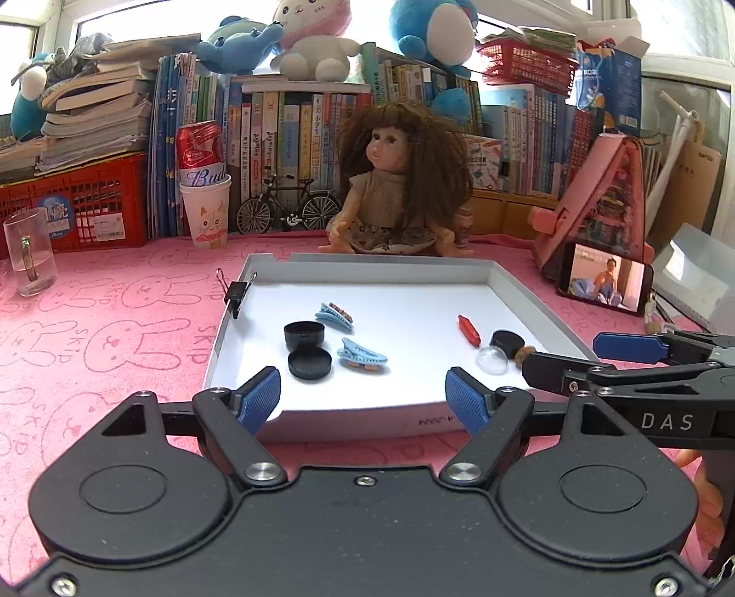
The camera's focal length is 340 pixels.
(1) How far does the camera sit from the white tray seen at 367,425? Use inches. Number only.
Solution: 7.6
